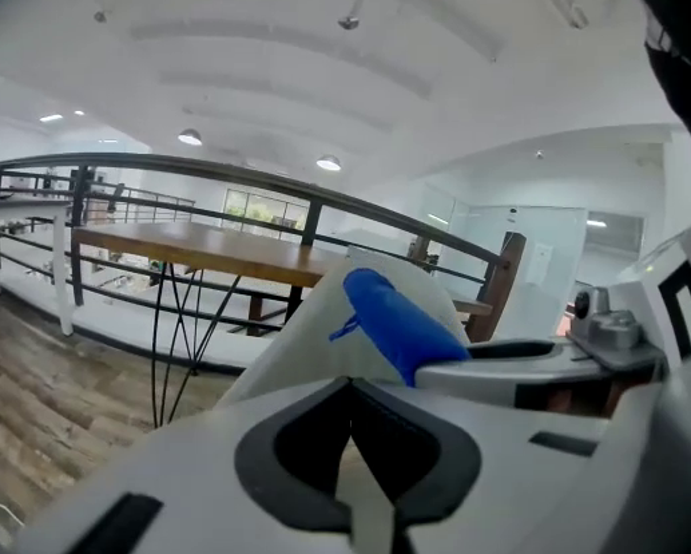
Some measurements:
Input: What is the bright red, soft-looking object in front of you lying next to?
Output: The soft-looking object in front of you is blue, not red, and it lies next to a grey and black piece of equipment.
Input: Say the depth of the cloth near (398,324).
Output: It's roughly 0.12 meters from the lens.
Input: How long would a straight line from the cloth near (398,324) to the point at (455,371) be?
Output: ~0.04 meters
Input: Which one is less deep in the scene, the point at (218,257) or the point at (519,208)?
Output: The point at (218,257) sits closer.
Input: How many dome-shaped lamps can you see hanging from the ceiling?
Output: Two dome-shaped lamps.
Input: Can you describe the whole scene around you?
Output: You are in a bright indoor space with a white ceiling, wood-look flooring and a dark railing, beyond which more of the building and some windows are visible. A wooden tabletop on thin black legs stands by the railing, and a blue, soft-looking object lies on a pale surface ahead of you. Grey and black equipment fills the foreground and the right side.
